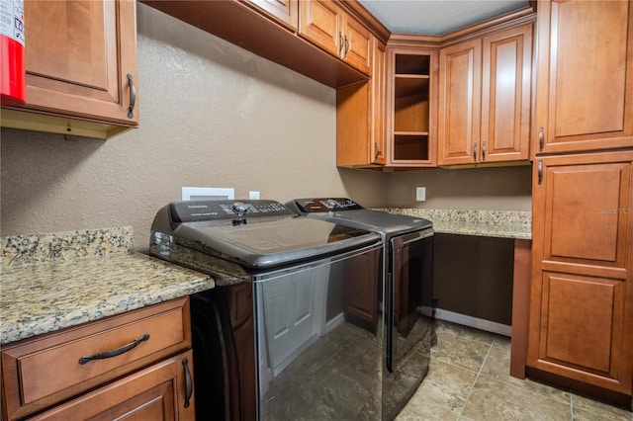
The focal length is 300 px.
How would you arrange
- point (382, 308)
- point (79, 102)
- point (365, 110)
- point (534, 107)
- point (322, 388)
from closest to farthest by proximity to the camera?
point (79, 102), point (322, 388), point (382, 308), point (534, 107), point (365, 110)

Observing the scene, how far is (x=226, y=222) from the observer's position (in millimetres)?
1251

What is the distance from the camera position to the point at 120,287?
81 cm

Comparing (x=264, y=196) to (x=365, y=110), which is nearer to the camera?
(x=264, y=196)

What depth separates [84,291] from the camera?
0.77 meters

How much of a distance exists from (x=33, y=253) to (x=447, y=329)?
276 cm

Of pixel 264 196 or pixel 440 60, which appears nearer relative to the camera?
pixel 264 196

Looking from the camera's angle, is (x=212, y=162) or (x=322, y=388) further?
(x=212, y=162)

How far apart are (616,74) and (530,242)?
0.96 meters

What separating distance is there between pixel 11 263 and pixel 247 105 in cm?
125

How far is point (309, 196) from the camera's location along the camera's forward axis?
215 cm

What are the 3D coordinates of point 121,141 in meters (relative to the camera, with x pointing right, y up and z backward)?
(-0.82, 0.29, -1.24)

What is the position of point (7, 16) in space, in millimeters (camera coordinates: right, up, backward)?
(-660, 415, -630)

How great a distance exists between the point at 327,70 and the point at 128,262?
65.4 inches

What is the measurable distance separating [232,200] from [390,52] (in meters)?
1.78

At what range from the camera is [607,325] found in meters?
1.58

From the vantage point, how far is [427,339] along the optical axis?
1.84 metres

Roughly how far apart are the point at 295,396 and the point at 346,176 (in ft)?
5.96

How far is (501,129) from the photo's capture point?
6.91 ft

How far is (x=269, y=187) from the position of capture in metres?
1.86

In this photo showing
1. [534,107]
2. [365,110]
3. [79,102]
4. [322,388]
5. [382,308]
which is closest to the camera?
[79,102]

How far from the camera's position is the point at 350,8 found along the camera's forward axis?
1892mm

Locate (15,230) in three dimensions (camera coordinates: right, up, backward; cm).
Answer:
(-103, -7, -101)
